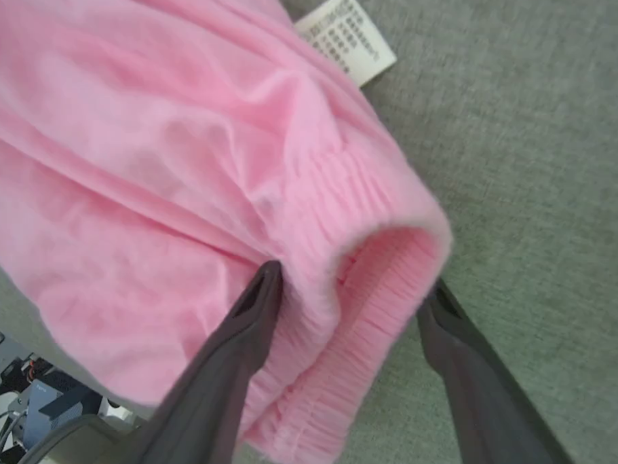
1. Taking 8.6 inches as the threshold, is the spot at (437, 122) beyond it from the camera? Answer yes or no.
no
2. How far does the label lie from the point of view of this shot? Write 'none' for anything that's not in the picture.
around 3.8 inches
